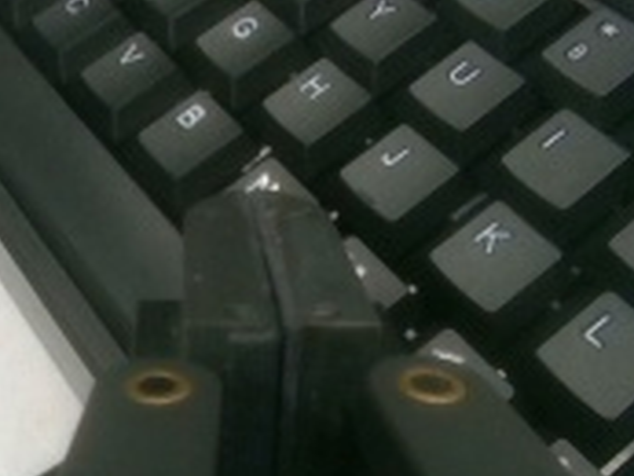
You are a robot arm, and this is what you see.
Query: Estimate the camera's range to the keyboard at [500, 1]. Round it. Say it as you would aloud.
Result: fourteen centimetres
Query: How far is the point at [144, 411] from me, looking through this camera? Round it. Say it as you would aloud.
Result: six centimetres
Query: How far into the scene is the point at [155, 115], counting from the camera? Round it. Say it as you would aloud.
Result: fourteen centimetres
